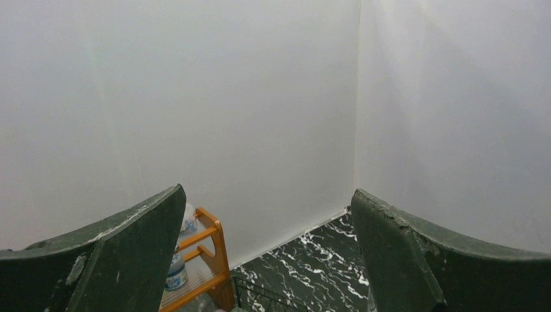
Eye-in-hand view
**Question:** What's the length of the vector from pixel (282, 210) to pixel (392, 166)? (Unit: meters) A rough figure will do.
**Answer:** Just about 0.42 m.

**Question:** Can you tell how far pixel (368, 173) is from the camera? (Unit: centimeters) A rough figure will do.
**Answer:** It's 109 cm away.

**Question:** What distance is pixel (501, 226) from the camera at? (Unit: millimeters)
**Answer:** Its depth is about 729 mm.

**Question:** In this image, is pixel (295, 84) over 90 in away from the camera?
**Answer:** No.

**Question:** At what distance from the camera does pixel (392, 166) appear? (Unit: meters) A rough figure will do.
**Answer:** Pixel (392, 166) sits about 0.98 m away.

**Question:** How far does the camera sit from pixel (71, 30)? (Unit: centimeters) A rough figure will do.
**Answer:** The camera is 58 cm from pixel (71, 30).

